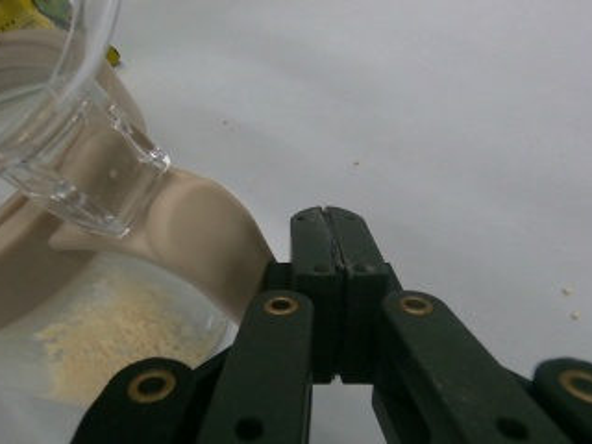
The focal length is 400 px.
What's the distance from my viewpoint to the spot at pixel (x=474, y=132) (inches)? roughly 7.0 inches
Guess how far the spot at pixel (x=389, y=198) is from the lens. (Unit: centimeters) roughly 16.6 centimeters
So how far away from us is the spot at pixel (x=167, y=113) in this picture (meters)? roughly 0.221 meters
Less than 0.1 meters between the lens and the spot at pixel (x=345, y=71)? no
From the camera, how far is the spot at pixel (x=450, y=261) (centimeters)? roughly 14.7 centimeters
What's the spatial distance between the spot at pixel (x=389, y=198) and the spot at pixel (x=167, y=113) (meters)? roughly 0.132 meters
